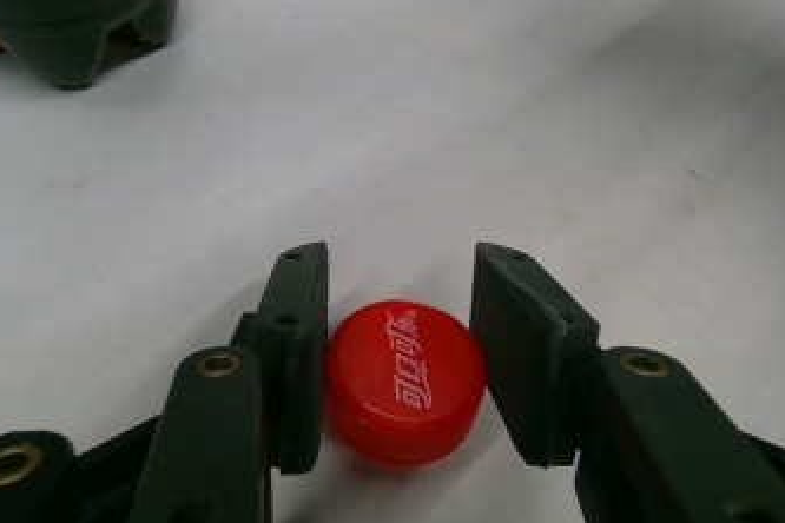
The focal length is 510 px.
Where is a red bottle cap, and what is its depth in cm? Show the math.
Position in the image: (406, 380)
Edges: (405, 300), (405, 465)
Apparent size = 465 - 300 = 165 px
Real size ≈ 3.1 cm
Distance = focal length × real size / apparent size = 510 × 3.1 / 165 = 9.6 cm
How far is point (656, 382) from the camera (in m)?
0.070
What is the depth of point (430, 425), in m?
0.089
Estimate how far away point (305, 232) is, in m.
0.159
